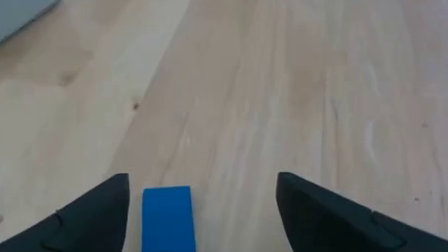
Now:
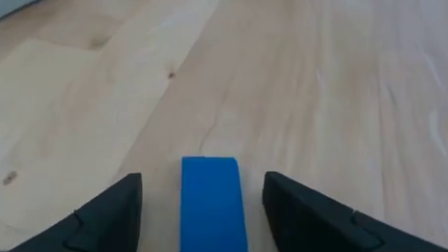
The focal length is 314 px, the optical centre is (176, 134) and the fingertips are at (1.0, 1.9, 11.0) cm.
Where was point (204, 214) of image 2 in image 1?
[163, 243]
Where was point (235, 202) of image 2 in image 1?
[188, 231]
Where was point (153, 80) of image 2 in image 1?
[118, 114]
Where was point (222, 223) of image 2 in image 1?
out of view
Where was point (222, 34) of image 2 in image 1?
[182, 58]
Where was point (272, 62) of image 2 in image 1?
[228, 84]
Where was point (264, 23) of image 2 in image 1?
[221, 42]
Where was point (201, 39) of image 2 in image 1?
[162, 65]
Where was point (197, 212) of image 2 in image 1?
[157, 242]
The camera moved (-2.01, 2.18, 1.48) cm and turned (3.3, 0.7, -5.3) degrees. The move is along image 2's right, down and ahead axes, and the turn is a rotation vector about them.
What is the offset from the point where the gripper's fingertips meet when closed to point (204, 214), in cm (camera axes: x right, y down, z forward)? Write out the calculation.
Match in image 1: (163, 243)
Lens distortion: small
Corrected for the turn = (163, 243) rotated by (-3.3, -0.7, 5.3) degrees = (148, 262)
Shift in x = 148 - 204 = -56 px
Pixels from centre = 148 - 176 = -28 px
Depth = (focal length · move right - pixels from centre · move ahead) / shift = (314 · (-2.01) - (-28) · 1.48) / (-56) = (-631.14 - (-41.44)) / (-56) = -589.7 / (-56) = 10.5 cm
Right of the camera = (x - centre x) · depth / focal length = (204 - 176) · 10.5 / 314 = 0.9 cm
Down from the camera = (y - centre y) · depth / focal length = (214 - 134) · 10.5 / 314 = 2.7 cm
From the fingertips = (right, down, depth) - fingertips = (0.9, 2.7, 10.5) - (1.0, 1.9, 11.0) = (-0.1, 0.8, -0.5) cm
Between the fingers? yes
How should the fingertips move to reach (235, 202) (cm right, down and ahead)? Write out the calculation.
Match in image 1: (188, 231)
Lens distortion: small
Corrected for the turn = (188, 231) rotated by (-3.3, -0.7, 5.3) degrees = (174, 252)
Shift in x = 174 - 235 = -61 px
Pixels from centre = 174 - 176 = -2 px
Depth = (focal length · move right - pixels from centre · move ahead) / shift = (314 · (-2.01) - (-2) · 1.48) / (-61) = (-631.14 - (-2.96)) / (-61) = -628.18 / (-61) = 10.3 cm
Right of the camera = (x - centre x) · depth / focal length = (235 - 176) · 10.3 / 314 = 1.9 cm
Down from the camera = (y - centre y) · depth / focal length = (202 - 134) · 10.3 / 314 = 2.2 cm
From the fingertips = (right, down, depth) - fingertips = (1.9, 2.2, 10.3) - (1.0, 1.9, 11.0) = (0.9, 0.3, -0.7) cm
Between the fingers? yes
